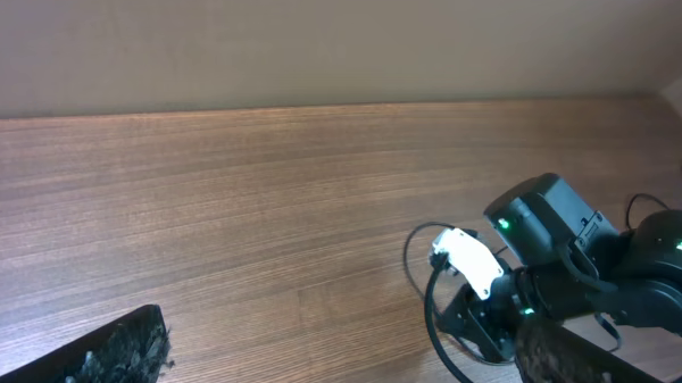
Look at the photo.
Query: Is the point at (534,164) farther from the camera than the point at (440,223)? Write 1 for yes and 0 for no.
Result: 1
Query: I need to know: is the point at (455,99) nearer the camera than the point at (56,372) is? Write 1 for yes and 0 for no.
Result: 0
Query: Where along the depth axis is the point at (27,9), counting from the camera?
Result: 372 millimeters
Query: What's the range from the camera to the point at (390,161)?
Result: 571 millimeters
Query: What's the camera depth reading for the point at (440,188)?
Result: 570 millimeters
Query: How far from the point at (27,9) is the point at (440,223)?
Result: 538 millimeters
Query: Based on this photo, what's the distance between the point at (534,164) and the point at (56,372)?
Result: 709 millimeters
